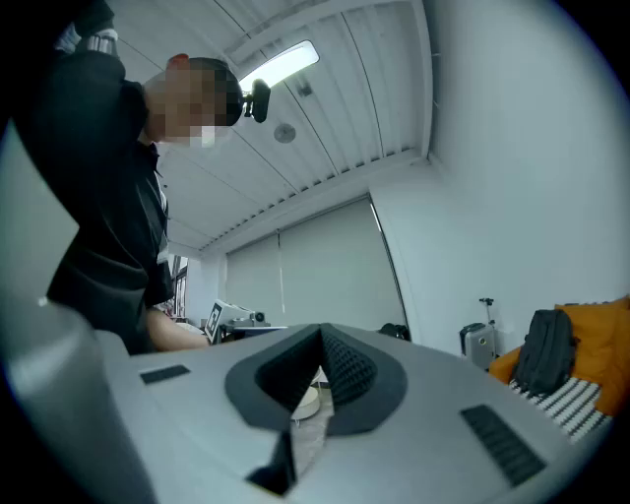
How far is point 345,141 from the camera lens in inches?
63.74

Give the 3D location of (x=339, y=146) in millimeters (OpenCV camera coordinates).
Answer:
(263, -1356, 1680)

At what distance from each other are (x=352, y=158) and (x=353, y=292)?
1.860m

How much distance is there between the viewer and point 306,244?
94.84 inches

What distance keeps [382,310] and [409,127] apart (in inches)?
93.20

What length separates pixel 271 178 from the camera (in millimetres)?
2030

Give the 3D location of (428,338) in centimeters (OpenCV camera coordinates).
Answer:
(114.5, 90.6, 121.2)

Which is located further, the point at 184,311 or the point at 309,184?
the point at 184,311

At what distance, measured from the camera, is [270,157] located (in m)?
1.686

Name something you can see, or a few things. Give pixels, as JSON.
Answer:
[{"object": "backpack", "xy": [543, 351]}]

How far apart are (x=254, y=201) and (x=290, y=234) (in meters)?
0.872

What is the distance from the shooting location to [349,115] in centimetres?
130.2

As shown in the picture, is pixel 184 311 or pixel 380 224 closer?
pixel 380 224

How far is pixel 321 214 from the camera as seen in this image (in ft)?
7.968

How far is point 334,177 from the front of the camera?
2.157 meters

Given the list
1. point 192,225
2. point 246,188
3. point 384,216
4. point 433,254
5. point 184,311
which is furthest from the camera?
point 184,311

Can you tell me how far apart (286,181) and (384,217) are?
1510 millimetres

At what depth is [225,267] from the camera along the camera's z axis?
3.301m
